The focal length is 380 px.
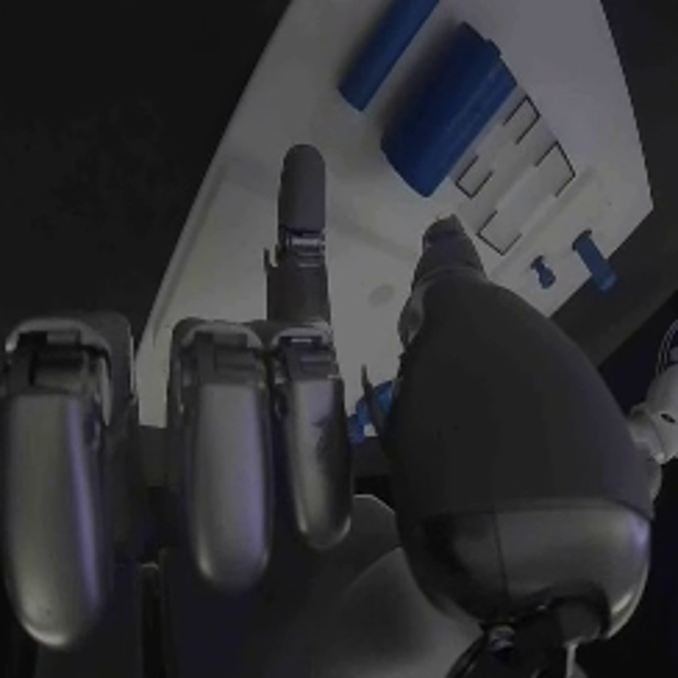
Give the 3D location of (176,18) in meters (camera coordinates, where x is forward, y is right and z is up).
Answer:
(0.106, -0.060, 0.091)

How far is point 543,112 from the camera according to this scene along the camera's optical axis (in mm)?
180

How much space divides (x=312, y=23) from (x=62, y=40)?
0.10 metres

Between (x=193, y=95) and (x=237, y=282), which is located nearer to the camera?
(x=193, y=95)

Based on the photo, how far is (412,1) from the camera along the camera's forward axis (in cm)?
11.0

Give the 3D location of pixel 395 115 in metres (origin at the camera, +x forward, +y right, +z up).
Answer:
(0.158, 0.026, 0.082)

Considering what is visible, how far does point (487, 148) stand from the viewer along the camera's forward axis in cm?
17.7

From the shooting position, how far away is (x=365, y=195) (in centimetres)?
18.8

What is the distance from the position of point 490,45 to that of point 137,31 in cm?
13.7

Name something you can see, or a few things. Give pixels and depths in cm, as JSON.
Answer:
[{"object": "cylinders", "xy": [434, 87], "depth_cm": 13.7}]

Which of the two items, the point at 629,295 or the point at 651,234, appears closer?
the point at 651,234

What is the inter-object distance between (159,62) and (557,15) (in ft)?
0.61

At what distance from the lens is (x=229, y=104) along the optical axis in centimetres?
13.5

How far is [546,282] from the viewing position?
0.27 m

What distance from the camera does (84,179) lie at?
136 mm

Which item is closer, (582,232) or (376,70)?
(376,70)

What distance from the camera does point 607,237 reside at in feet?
0.99

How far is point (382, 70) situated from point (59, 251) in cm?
16.7
